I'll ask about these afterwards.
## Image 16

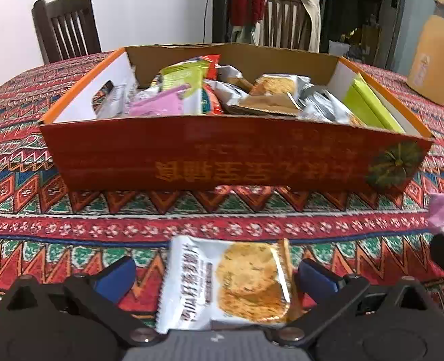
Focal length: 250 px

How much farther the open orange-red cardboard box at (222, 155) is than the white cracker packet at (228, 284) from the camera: 5 centimeters.
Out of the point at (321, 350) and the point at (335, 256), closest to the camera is the point at (321, 350).
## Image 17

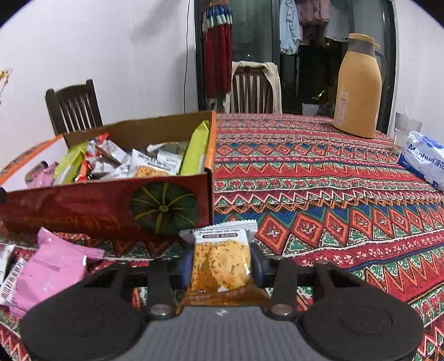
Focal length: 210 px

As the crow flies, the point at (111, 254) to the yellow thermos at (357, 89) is 64 centimeters.
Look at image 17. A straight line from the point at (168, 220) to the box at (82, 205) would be 8 centimeters long.
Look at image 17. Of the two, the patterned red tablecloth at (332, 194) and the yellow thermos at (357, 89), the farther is the yellow thermos.
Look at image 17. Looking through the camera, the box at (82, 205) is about 15 centimeters away.
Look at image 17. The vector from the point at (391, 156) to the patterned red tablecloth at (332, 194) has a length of 31 centimeters.
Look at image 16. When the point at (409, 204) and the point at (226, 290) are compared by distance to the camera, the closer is the point at (226, 290).
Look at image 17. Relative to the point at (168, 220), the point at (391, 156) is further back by 20 centimeters.
